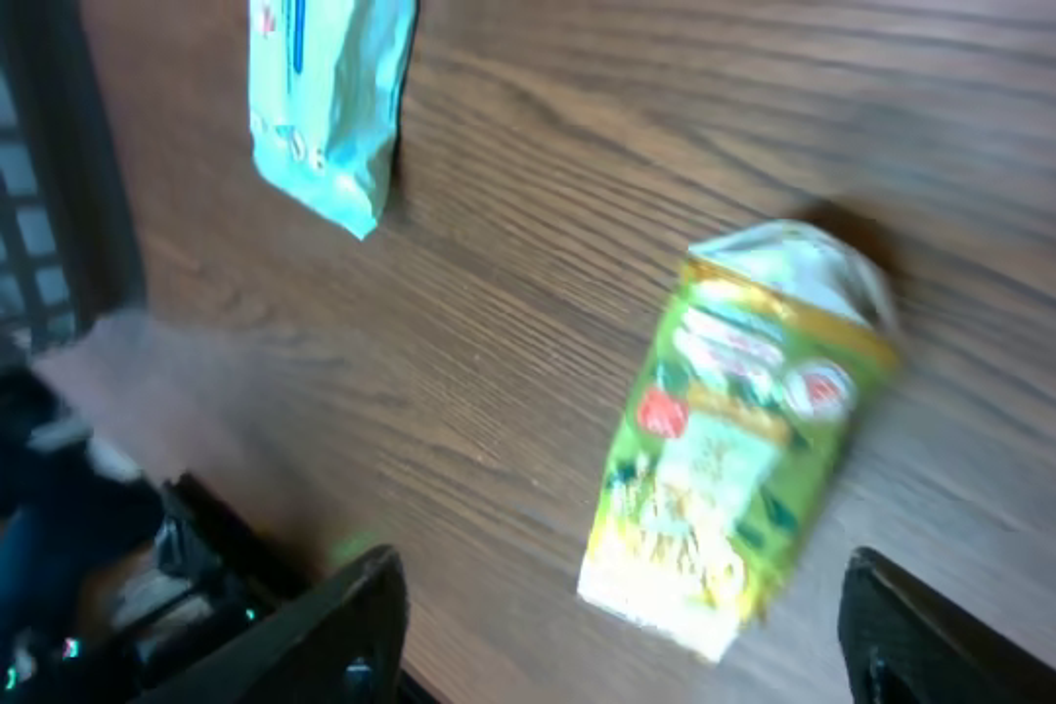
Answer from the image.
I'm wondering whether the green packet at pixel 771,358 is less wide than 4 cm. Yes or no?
No.
